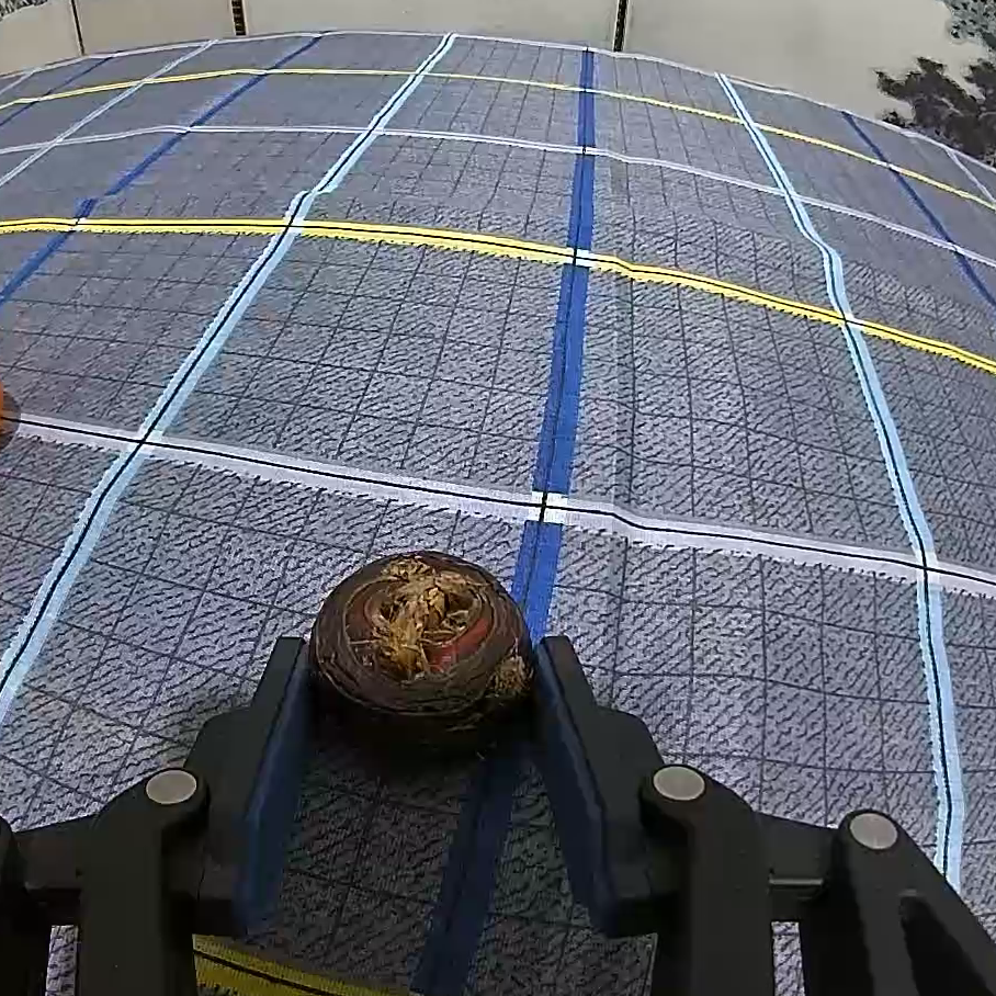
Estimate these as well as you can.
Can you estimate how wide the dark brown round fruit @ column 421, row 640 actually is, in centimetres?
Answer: 3.6
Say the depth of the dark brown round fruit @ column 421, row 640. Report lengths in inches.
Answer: 4.1
